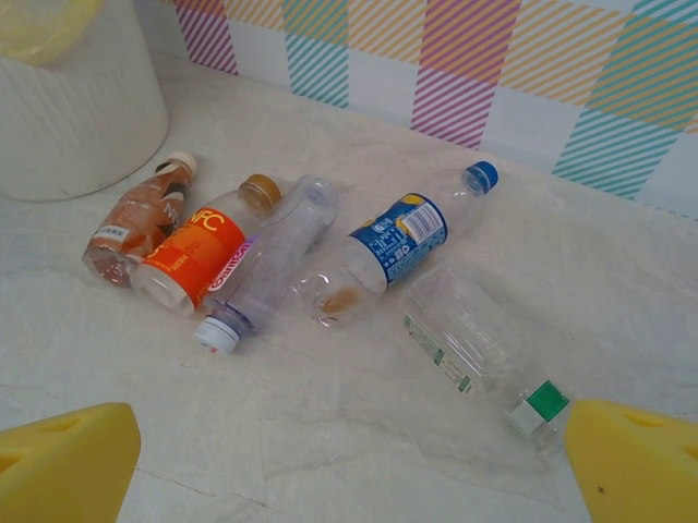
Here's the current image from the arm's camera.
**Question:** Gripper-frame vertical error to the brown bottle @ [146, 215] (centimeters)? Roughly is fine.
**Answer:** Move the gripper 6 centimeters down.

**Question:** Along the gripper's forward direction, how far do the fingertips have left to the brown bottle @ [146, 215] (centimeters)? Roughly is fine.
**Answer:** Still 29 centimeters.

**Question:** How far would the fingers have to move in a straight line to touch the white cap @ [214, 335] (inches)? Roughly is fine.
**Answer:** Roughly 10 inches.

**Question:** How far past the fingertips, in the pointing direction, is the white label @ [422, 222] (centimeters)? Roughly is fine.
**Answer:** Roughly 27 centimeters.

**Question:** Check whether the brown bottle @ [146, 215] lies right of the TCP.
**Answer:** no

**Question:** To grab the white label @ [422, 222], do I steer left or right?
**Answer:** For the white label @ [422, 222], it's right.

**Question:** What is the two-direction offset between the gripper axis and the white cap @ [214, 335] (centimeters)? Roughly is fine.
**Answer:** Move 10 centimeters left and 12 centimeters down.

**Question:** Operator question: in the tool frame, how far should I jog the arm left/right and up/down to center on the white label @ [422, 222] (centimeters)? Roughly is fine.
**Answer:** Shift 6 centimeters right and 6 centimeters down.

